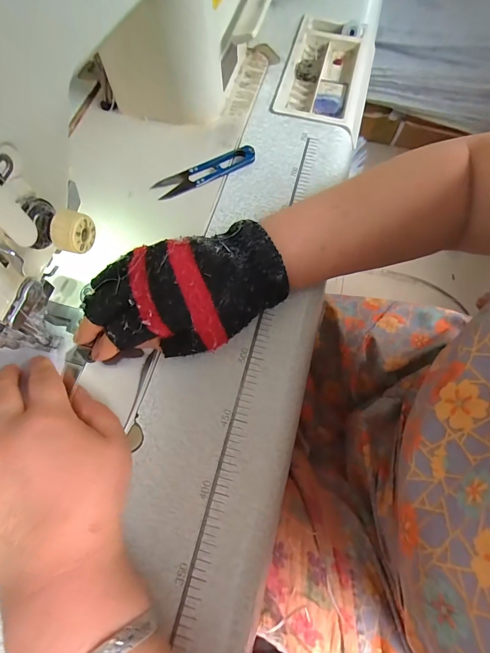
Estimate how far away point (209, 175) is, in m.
0.328
